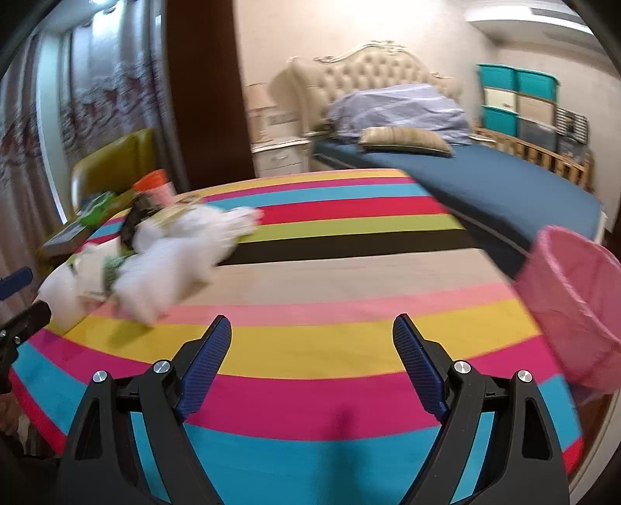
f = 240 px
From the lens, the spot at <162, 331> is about 17.9 cm away.
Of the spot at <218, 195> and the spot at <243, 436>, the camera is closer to the spot at <243, 436>.
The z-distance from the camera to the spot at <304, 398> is 12.9 cm.
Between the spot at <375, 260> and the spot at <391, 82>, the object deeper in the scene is the spot at <391, 82>.
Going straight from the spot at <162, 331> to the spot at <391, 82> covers 250.8 cm.
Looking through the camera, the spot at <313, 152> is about 190.9 cm away.
